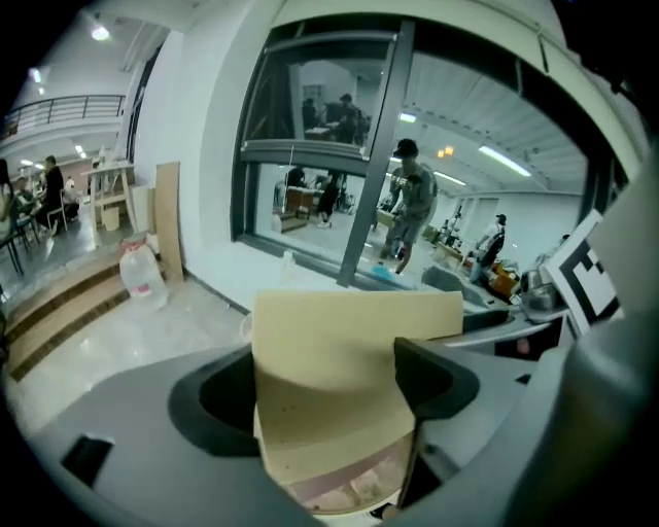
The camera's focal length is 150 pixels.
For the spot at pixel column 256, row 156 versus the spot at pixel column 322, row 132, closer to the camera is the spot at pixel column 322, row 132.
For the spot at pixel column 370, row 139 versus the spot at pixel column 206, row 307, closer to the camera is the spot at pixel column 370, row 139.
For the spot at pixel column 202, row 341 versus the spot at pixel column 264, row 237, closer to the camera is the spot at pixel column 202, row 341.
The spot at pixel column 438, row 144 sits 97.8 in from the camera.
